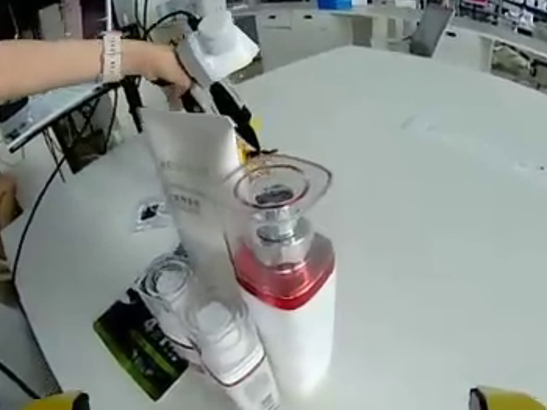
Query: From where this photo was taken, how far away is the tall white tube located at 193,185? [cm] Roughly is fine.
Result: 15 centimeters
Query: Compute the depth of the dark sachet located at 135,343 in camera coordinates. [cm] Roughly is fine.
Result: 25 centimeters
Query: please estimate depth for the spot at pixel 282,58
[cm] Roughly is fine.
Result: 287 centimeters
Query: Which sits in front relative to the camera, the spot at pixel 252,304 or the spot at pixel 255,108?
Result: The spot at pixel 252,304
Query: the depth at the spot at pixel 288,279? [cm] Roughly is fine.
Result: 13 centimeters
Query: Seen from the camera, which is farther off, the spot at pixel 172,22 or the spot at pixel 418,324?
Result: The spot at pixel 172,22
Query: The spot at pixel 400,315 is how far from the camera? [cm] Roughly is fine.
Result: 24 centimeters
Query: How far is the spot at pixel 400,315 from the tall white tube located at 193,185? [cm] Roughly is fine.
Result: 20 centimeters
